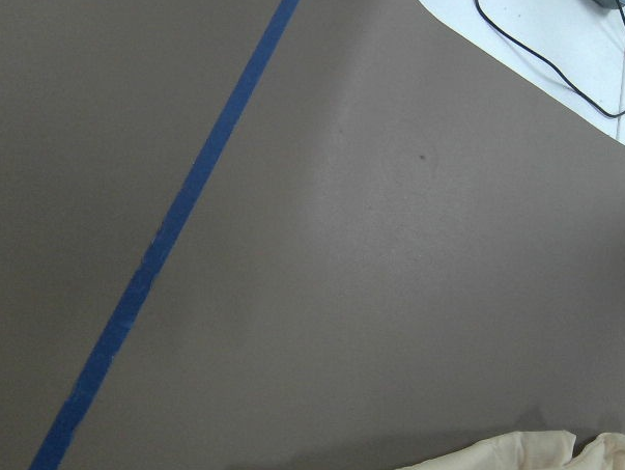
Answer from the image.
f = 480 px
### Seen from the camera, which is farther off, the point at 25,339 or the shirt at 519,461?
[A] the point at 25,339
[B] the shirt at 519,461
[B] the shirt at 519,461

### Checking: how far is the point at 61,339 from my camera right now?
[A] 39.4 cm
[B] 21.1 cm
[B] 21.1 cm

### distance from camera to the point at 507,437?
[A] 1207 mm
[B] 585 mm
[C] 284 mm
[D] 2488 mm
[C] 284 mm

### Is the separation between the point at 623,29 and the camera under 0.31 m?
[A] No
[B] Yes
[A] No

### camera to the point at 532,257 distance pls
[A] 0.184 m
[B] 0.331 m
[B] 0.331 m

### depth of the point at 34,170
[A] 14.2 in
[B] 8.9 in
[B] 8.9 in

